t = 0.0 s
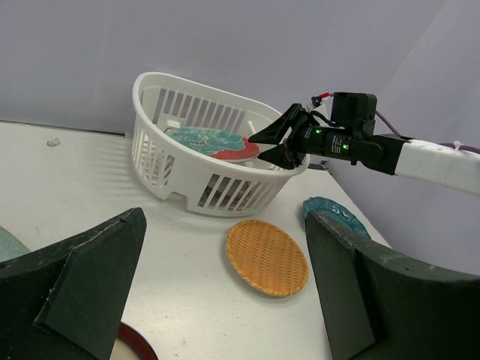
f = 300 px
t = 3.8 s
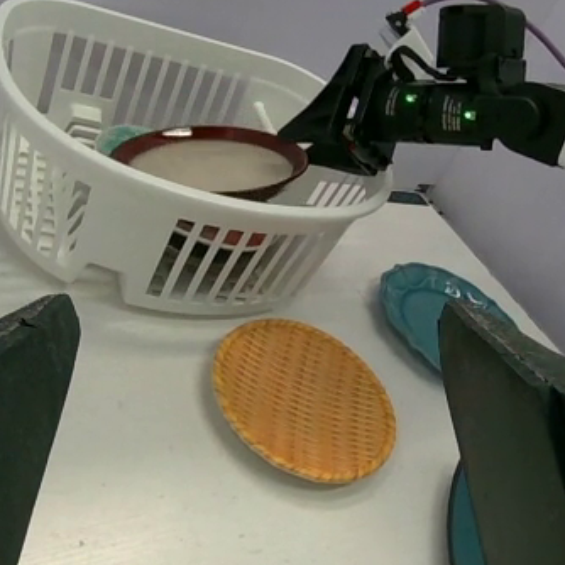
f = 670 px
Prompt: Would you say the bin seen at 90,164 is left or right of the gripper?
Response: Left

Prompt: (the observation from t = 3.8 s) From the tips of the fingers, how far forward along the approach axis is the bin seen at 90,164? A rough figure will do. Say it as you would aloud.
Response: Twenty-eight centimetres

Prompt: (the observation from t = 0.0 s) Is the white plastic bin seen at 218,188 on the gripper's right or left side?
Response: Left

